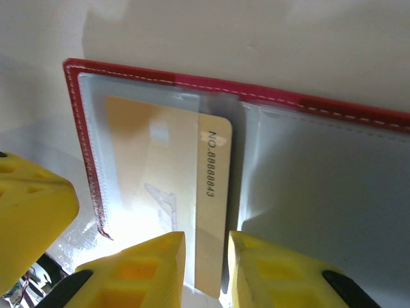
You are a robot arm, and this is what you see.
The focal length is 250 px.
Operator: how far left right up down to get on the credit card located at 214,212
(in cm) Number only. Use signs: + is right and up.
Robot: (0.3, 0.9)
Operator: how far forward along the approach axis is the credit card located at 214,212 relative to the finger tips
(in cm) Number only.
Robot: 0.7
